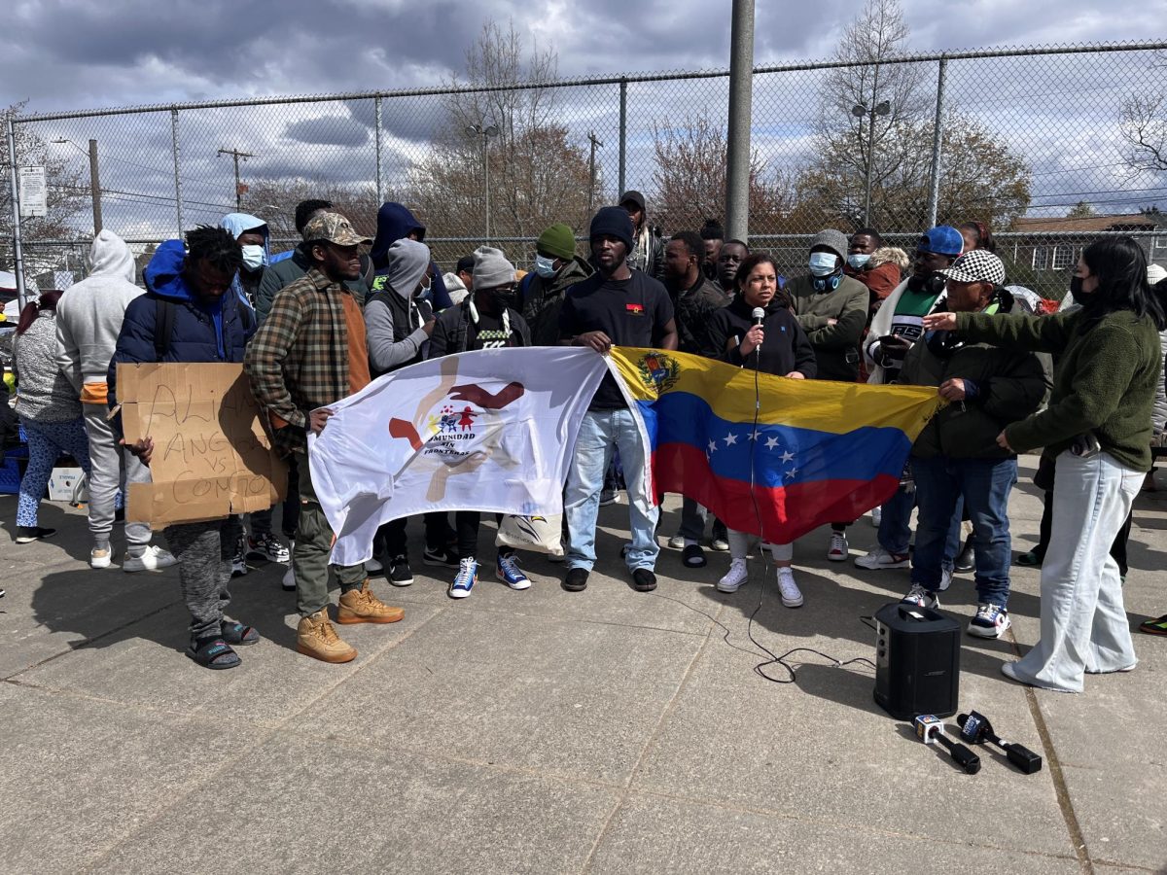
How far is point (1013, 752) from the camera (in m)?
3.471
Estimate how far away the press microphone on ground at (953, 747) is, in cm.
351.0
